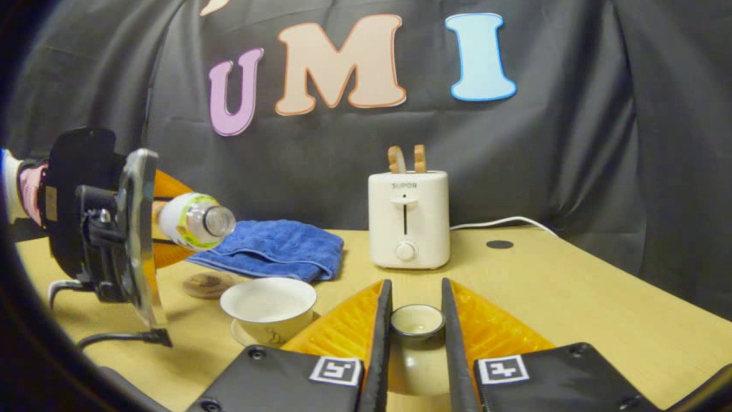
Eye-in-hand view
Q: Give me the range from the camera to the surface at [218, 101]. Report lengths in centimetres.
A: 88.5cm
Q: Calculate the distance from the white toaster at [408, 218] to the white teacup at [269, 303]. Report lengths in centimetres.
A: 28.3cm
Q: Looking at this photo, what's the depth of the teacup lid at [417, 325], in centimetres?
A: 12.4cm
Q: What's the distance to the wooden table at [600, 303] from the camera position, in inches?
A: 9.1in
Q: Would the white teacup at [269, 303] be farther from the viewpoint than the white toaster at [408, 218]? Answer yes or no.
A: no
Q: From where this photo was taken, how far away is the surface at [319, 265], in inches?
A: 17.4in
